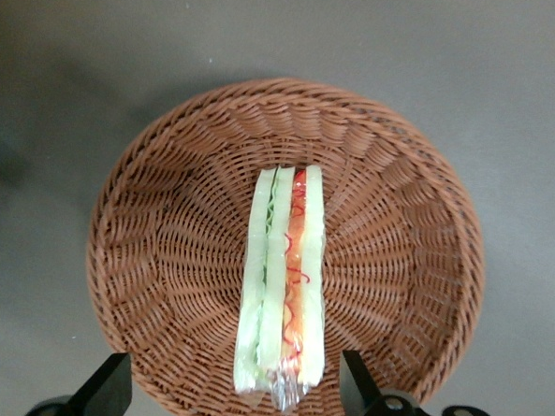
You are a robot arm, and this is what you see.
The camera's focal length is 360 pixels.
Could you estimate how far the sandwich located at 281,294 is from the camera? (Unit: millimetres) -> I'd estimate 223 millimetres.
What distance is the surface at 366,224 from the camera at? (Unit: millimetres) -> The surface at 366,224 sits about 290 millimetres away.
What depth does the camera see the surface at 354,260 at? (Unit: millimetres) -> Close to 296 millimetres.
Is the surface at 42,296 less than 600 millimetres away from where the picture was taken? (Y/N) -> Y
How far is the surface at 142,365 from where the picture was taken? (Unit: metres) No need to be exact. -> The depth is 0.30 metres.
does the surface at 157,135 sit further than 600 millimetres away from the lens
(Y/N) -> N
